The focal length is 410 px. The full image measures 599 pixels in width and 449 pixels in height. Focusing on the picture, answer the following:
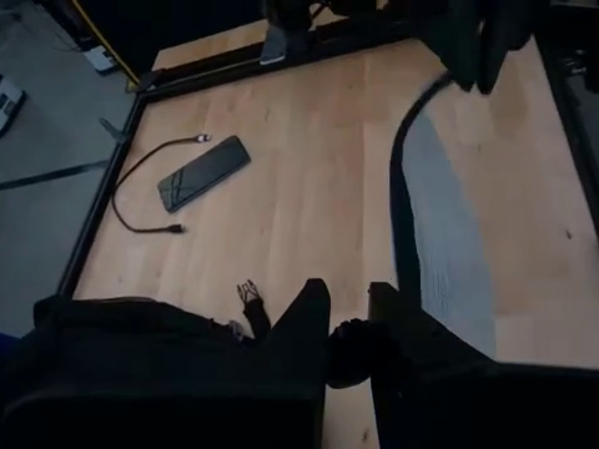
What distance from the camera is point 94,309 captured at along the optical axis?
523mm

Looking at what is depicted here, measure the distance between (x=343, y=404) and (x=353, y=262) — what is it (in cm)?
16.7

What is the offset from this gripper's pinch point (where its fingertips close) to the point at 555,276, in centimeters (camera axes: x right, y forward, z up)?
(25.8, 31.0, -3.4)

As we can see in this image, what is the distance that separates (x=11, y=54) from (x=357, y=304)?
5.345m

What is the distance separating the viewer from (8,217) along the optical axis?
102.06 inches

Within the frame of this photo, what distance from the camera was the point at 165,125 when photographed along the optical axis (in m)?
0.811

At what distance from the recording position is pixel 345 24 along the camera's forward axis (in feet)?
2.437

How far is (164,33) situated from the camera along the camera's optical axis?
5.168 feet

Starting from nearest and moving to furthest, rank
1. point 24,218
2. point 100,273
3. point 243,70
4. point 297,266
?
point 297,266 < point 100,273 < point 243,70 < point 24,218

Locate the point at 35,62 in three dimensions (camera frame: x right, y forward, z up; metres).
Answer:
(-2.526, 3.805, 1.545)

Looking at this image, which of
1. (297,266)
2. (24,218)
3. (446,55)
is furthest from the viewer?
(24,218)

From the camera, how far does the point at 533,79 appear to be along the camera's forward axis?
0.558m

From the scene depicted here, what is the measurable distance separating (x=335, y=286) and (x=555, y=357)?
238 mm

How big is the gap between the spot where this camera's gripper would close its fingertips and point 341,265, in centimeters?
40.7

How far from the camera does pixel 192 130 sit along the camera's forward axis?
0.768m

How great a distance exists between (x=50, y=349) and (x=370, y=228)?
1.383 feet

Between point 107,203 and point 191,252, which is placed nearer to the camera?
point 191,252

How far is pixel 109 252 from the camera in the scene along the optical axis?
675 mm

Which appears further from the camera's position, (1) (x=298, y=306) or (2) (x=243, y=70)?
(2) (x=243, y=70)

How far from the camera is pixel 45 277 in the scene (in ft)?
7.024

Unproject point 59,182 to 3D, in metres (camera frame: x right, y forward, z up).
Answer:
(-1.567, 2.598, 0.272)

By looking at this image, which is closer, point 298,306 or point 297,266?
point 298,306

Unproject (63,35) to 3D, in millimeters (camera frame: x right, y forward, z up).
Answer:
(-2303, 3880, 1840)

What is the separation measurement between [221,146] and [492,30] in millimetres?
536

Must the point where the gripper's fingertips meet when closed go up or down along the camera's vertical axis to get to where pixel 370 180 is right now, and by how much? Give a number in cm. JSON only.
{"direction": "up", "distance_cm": 8.2}

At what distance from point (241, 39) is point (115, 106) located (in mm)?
2397

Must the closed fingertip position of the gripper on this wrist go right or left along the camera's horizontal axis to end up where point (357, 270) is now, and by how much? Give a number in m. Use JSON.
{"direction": "right", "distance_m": 0.063}
